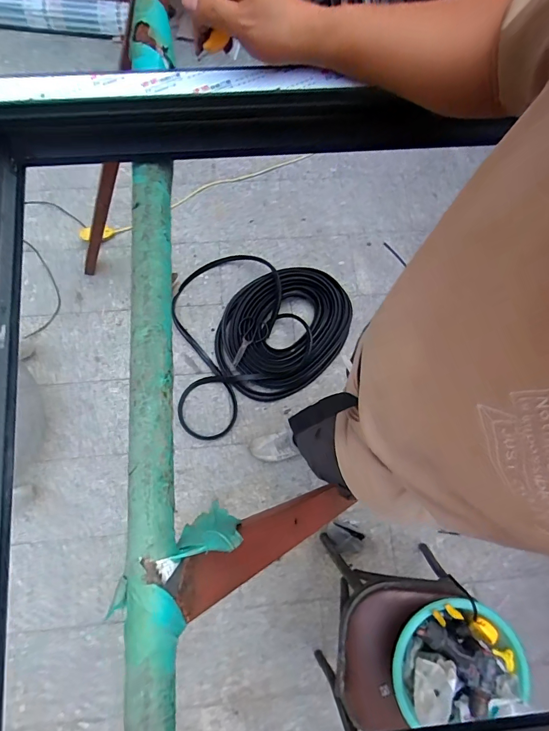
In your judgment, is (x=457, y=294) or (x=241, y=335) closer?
(x=457, y=294)

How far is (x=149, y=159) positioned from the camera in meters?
0.511

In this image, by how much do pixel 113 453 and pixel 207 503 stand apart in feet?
1.366

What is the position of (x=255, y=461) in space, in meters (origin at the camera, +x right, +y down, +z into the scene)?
(-0.077, 0.378, 1.488)

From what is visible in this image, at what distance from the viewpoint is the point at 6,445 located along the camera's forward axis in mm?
429

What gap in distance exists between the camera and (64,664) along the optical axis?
1327 millimetres

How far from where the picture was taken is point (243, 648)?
1.356 metres

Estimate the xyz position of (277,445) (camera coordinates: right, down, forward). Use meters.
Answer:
(0.012, 0.300, 1.417)

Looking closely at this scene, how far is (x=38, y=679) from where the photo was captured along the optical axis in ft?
4.288

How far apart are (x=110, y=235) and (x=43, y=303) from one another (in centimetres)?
40.8

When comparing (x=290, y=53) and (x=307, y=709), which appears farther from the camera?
(x=307, y=709)

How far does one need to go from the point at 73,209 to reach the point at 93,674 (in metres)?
1.862

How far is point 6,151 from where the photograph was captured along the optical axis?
1.567ft

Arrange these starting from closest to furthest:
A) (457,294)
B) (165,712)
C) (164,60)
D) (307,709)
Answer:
(457,294)
(165,712)
(164,60)
(307,709)

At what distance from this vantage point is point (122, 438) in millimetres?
1482

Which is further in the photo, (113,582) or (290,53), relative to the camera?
(113,582)

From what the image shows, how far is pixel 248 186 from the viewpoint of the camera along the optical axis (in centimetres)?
174.8

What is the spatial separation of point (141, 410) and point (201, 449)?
1.084 meters

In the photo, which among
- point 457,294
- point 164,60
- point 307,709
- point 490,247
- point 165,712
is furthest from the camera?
point 307,709

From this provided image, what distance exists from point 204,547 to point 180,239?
1.512 meters

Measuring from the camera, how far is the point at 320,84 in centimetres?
44.9

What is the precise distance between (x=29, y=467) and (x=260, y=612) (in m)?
1.023

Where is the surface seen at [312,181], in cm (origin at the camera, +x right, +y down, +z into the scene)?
(17.7, -86.4, 176.8)
